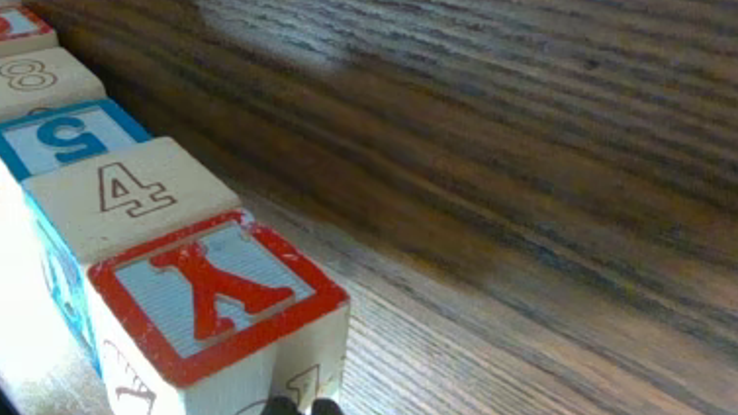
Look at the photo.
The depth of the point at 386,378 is 13 cm.
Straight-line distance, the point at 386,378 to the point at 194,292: 5 cm.
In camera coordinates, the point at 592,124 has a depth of 8 cm.
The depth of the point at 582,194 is 9 cm.
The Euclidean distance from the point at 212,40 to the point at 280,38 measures 2 cm.
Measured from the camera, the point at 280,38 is 11 cm away.
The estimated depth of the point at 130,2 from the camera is 14 cm.
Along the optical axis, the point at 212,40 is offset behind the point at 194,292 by 3 cm.
